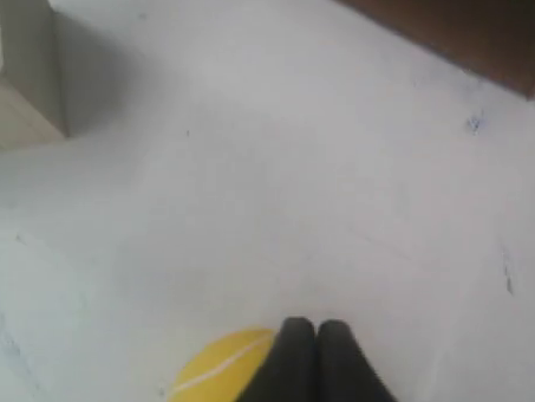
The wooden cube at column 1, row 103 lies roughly 135 mm from the fingertips.
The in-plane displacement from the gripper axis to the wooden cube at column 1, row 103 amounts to 97 mm to the left and 38 mm up.
